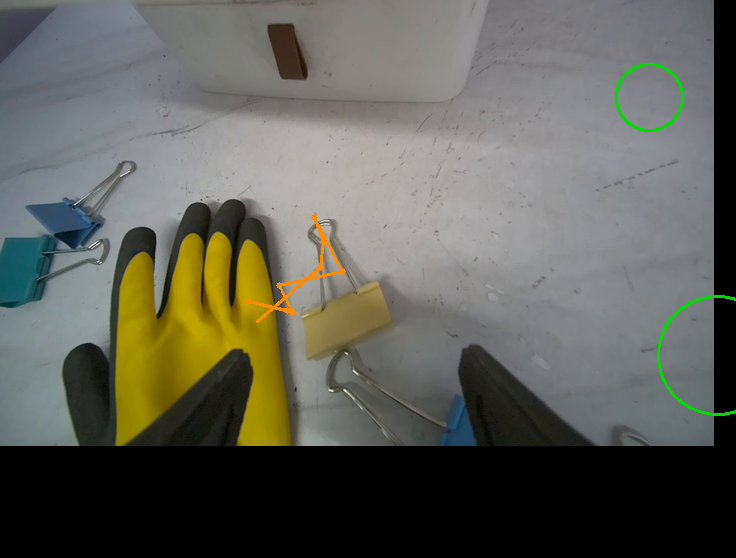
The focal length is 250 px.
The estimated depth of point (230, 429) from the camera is 8.2cm.
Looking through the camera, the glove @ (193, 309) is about 15.1cm away.
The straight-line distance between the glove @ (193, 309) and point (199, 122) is 17.8cm.
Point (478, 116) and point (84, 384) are 31.1cm apart.
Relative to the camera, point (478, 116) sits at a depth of 19.9cm.
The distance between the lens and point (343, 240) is 17.9cm.
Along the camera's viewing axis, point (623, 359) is 13.0cm out.
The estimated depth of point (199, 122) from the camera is 24.7cm.
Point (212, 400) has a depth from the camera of 7.2cm.
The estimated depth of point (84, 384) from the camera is 14.7cm.
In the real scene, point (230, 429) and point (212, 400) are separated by 1.9cm, point to point.
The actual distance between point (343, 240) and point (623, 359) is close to 16.4cm.
